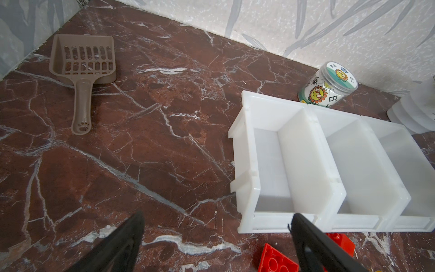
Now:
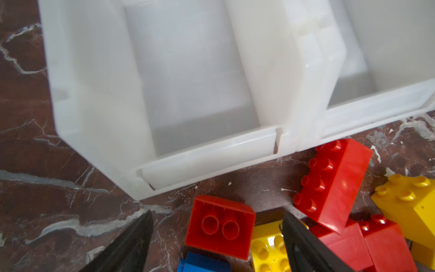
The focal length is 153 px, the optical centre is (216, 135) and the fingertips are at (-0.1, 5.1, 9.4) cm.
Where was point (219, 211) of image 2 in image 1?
[277, 257]
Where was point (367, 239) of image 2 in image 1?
out of view
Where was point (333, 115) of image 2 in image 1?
[338, 218]
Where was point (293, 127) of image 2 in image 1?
[322, 218]
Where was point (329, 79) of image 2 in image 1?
[339, 202]
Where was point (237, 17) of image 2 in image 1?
[290, 153]
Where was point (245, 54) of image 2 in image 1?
[291, 171]
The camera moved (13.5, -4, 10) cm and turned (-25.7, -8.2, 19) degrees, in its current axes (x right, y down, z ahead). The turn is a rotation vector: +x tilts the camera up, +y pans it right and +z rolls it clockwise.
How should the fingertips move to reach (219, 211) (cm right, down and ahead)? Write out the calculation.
Match in image 1: (277, 257)
Lens distortion: small
Without the rotation = (277, 257) rotated by (25.7, 8.2, -19) degrees = (312, 151)
Shift in x = 312 - 219 = 93 px
Pixels from centre = 312 - 216 = 96 px
Depth = (focal length * move right - pixels from centre * move ahead) / shift = (153 * 13.5 - 96 * 10) / 93 = (2065.5 - 960) / 93 = 1105.5 / 93 = 11.9 cm
Right of the camera: about 0.2 cm
Down from the camera: about 5.6 cm
From the fingertips = (right, down, depth) - fingertips = (0.2, 5.6, 11.9) - (-0.1, 5.1, 9.4) = (0.3, 0.5, 2.5) cm
Between the fingers? no
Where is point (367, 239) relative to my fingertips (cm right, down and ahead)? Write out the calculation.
Match in image 1: out of view, so can't triangulate
Estimated depth: about 12.3 cm
Right of the camera: about 12.1 cm
Down from the camera: about 7.8 cm
From the fingertips = (right, down, depth) - fingertips = (12.1, 7.8, 12.3) - (-0.1, 5.1, 9.4) = (12.2, 2.7, 2.9) cm
Between the fingers? no
